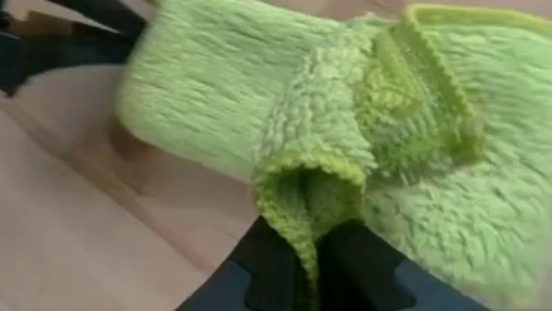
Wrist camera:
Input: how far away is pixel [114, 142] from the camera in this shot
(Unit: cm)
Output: Close to 24.5cm.
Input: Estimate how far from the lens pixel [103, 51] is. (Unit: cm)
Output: About 21.7cm from the camera.
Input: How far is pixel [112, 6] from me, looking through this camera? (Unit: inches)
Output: Maybe 8.4in.
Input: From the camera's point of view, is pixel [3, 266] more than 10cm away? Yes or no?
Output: yes
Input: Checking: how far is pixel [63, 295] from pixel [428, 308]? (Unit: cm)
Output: They're about 22.9cm apart.
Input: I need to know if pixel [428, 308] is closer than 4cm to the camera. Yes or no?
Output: no
